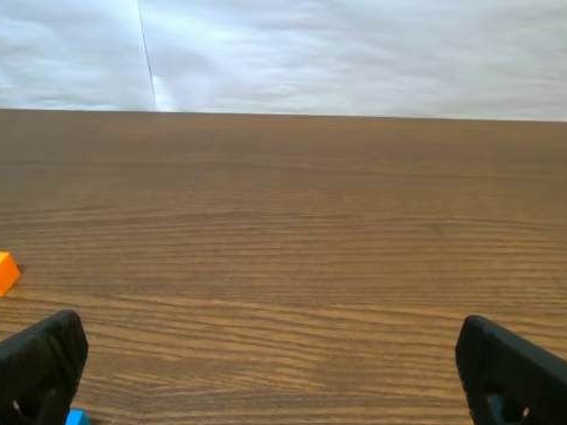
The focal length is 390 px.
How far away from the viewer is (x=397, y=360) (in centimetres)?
27.2

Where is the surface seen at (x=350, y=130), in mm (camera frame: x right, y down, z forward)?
(98, -122, 579)

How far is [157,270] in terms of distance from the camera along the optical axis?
0.339 meters

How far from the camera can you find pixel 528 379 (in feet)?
0.246

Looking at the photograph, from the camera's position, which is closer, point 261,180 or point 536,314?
point 536,314

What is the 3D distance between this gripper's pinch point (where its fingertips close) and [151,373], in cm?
19.7

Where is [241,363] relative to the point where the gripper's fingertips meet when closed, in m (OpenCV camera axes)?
(-0.026, 0.073, 0.168)

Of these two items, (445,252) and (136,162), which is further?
(136,162)

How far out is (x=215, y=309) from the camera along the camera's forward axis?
30.4 cm

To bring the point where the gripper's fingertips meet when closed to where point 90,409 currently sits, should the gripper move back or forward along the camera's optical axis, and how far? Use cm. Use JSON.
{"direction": "forward", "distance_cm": 13.8}

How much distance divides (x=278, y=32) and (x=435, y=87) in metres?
0.249

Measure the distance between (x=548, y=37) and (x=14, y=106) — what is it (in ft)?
2.704

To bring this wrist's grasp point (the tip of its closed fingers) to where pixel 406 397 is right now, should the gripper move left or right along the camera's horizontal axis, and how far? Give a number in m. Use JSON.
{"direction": "right", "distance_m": 0.083}

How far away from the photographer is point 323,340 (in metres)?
0.283

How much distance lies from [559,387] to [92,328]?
0.296 metres

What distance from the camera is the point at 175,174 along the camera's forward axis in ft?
1.552

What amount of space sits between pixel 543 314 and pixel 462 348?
0.267 m

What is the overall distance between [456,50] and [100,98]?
547 millimetres

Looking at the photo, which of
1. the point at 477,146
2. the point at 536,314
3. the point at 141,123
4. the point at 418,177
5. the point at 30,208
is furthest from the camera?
the point at 141,123

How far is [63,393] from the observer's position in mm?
86

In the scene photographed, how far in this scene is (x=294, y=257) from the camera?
35.5 cm

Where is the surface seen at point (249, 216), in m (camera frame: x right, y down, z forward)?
(-0.036, 0.004, 0.407)

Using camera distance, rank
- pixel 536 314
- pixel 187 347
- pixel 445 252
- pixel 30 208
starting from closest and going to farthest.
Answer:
pixel 187 347, pixel 536 314, pixel 445 252, pixel 30 208

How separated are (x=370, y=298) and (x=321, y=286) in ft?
0.133

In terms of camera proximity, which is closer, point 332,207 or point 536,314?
point 536,314

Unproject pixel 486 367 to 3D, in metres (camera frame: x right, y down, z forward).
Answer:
(0.045, 0.035, 0.088)

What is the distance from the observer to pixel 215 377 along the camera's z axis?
0.845 feet
